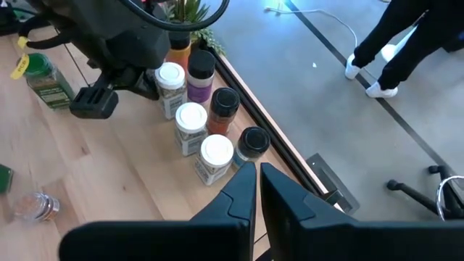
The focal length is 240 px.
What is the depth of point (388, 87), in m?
1.595
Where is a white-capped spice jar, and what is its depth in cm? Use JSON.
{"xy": [170, 73], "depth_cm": 36.0}
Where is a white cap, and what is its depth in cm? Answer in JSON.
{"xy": [216, 151], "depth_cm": 31.9}
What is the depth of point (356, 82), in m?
1.797
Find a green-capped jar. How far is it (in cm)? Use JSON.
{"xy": [47, 82], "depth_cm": 38.8}
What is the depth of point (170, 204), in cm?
37.8
